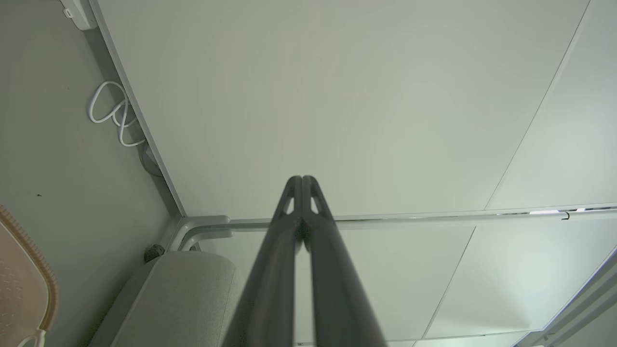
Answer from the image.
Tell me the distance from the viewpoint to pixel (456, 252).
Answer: 99.9 cm
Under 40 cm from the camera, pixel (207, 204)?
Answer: no
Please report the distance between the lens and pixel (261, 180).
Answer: 81.7 cm
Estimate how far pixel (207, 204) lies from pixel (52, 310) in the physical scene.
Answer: 55.4 cm
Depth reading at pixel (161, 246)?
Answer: 81.2 cm
